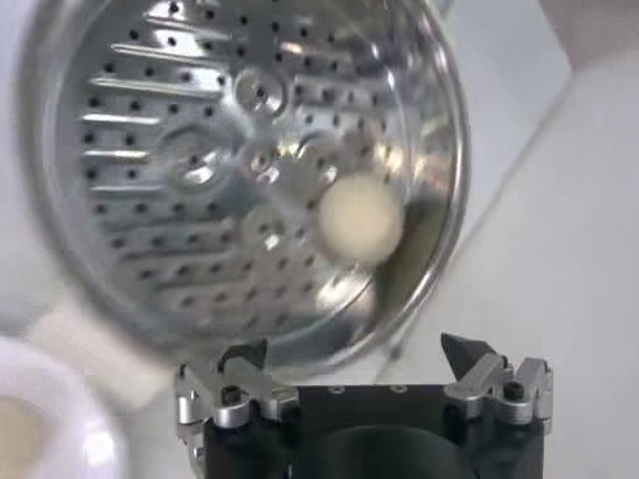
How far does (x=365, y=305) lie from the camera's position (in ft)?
1.145

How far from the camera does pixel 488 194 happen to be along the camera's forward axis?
0.642 m

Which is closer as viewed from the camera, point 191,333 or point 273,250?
point 191,333

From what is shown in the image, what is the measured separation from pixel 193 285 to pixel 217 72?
0.157m

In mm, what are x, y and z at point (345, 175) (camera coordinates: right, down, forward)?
(22, -54, 365)

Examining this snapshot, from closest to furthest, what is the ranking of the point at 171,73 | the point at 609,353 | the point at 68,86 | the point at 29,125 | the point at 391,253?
the point at 29,125, the point at 68,86, the point at 171,73, the point at 391,253, the point at 609,353

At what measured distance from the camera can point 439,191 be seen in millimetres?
350

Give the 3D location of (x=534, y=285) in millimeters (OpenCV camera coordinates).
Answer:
(264, 57, 512)

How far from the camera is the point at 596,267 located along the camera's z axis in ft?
1.538

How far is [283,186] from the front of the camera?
1.129 feet

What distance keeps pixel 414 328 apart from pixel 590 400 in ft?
0.800

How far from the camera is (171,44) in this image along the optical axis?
0.990 ft

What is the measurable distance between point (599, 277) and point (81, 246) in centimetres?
49.7

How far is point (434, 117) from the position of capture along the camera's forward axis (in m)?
0.356

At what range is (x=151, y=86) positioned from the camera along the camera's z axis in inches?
11.72

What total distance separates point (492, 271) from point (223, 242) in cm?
39.7

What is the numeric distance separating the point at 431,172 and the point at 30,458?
45.0 cm

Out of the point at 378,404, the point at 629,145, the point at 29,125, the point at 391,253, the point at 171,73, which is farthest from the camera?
the point at 629,145

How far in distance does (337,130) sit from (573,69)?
0.583 meters

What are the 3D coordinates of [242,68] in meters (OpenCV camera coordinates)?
(-0.057, -0.128, 0.325)

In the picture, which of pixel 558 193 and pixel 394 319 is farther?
pixel 558 193

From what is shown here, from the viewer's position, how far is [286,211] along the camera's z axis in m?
0.347

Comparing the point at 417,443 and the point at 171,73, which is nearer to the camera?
the point at 417,443
